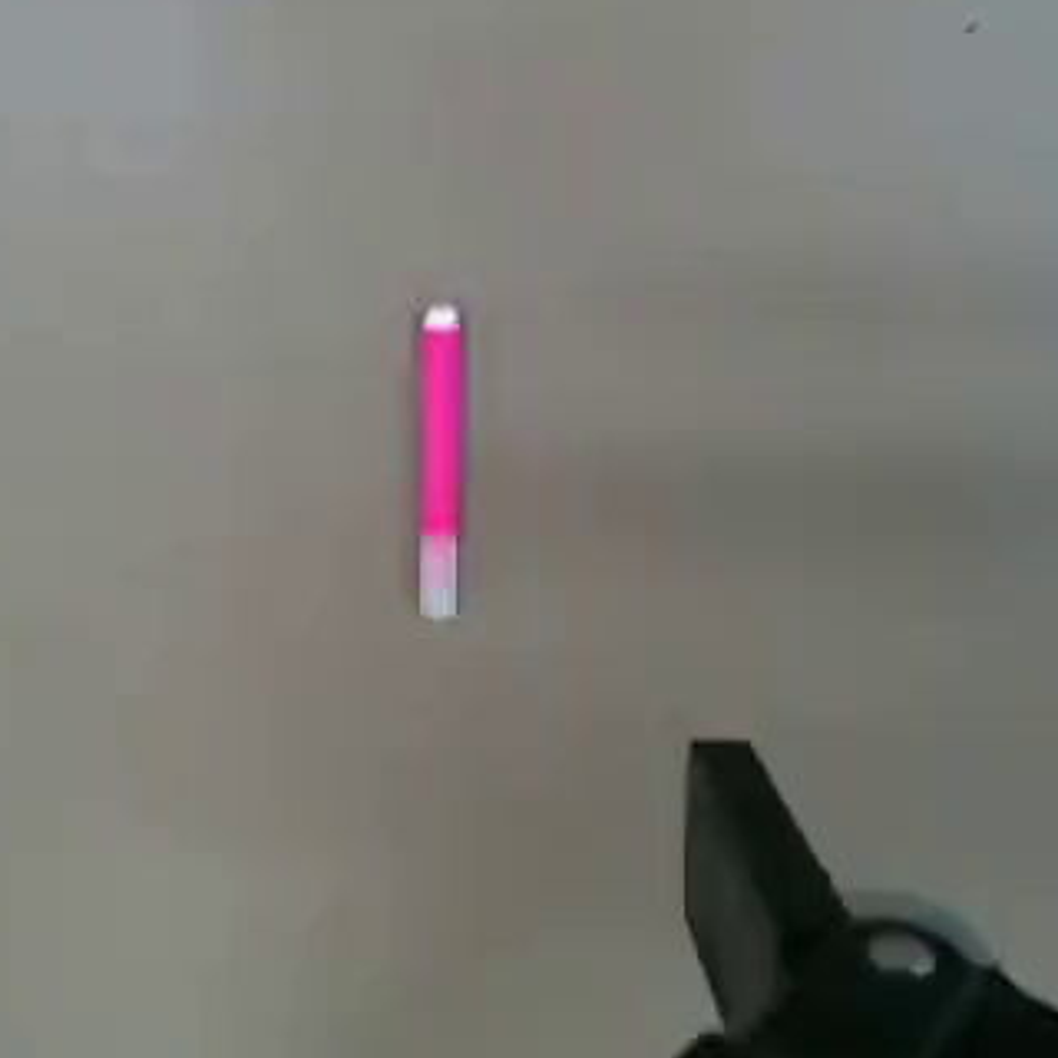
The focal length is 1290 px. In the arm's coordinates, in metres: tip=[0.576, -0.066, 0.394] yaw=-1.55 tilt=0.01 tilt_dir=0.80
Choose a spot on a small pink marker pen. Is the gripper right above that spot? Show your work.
Small pink marker pen: pixel (441, 348)
Spot straight below the gripper: (390, 353)
Offset right in the picture ≈ 0.021 m
Offset up in the picture ≈ 0.003 m
Picture right, in the arm's axes = (cos(yaw), sin(yaw)) = (cos(-1.55), sin(-1.55)) = (0.021, -1.000)
Picture up, in the arm's axes = (-sin(yaw), cos(yaw)) = (1.000, 0.021)
Move = offset right · picture right + offset up · picture up = 0.021 · (0.021, -1.000) + 0.003 · (1.000, 0.021) = (0.003, -0.021) m
Goal = tip + move = (0.576, -0.066) + (0.003, -0.021) = (0.579, -0.087) m
Distance to move = √(0.003² + (-0.021)²) = 0.021 m
Lined up (within 0.02 m)? 0.021 ≥ 0.02, so no
